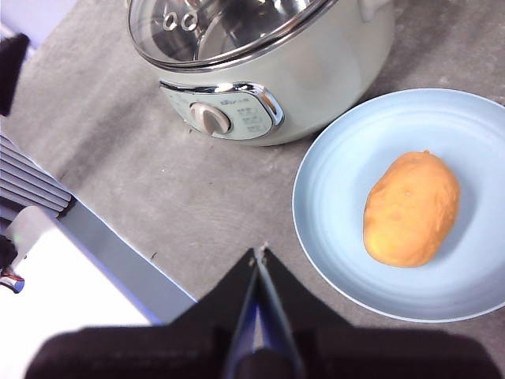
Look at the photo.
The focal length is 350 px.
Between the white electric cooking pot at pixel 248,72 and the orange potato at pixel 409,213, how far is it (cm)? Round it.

16 cm

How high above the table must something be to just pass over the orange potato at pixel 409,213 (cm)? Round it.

6 cm

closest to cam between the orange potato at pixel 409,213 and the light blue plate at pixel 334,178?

the orange potato

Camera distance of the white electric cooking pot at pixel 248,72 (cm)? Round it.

28 cm

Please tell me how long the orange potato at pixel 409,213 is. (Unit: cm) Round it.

9 cm

